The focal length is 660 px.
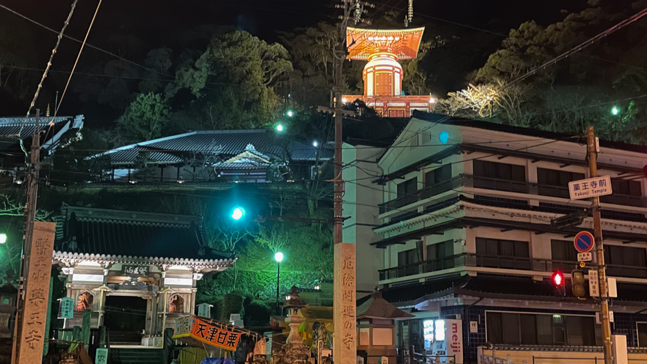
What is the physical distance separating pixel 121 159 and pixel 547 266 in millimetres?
31550

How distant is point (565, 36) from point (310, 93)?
2176 cm

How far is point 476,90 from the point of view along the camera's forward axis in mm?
51827

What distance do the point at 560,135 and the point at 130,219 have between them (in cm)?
2223

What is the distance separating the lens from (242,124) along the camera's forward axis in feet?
192

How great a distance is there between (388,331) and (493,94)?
30410 millimetres

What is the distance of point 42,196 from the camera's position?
39140 millimetres

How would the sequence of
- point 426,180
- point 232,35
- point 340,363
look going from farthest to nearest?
point 232,35 > point 426,180 > point 340,363

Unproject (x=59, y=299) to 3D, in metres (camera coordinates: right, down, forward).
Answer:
(-12.12, 5.37, 30.38)

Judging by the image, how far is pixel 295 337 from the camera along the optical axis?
67.5ft

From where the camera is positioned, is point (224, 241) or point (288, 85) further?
point (288, 85)

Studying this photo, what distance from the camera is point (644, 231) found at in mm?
35197

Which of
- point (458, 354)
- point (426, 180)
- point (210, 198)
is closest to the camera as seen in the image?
point (458, 354)

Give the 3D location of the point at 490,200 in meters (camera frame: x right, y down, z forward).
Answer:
(8.41, 0.93, 32.95)

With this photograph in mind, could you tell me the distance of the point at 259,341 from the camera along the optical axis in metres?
25.1

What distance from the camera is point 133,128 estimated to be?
2289 inches

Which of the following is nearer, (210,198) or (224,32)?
(210,198)

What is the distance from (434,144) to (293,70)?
94.7 ft

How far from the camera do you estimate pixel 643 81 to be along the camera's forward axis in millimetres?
49869

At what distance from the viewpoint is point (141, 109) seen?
189 ft

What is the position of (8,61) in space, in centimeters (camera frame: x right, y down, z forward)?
(-3049, -1166, 6404)

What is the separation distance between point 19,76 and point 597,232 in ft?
205

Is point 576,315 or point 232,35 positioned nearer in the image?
point 576,315
